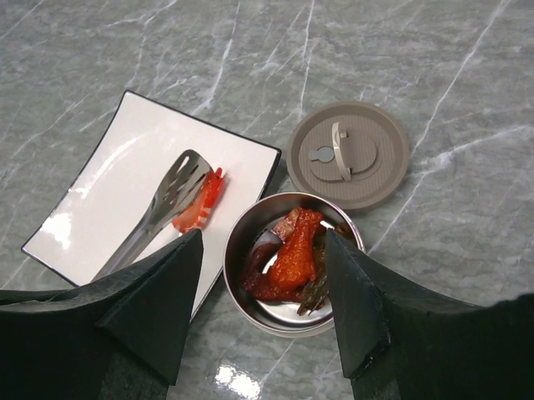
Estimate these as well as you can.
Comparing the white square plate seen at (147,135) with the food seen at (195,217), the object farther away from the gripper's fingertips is the white square plate.
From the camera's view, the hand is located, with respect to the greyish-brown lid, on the left.
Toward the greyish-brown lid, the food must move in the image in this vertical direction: up.
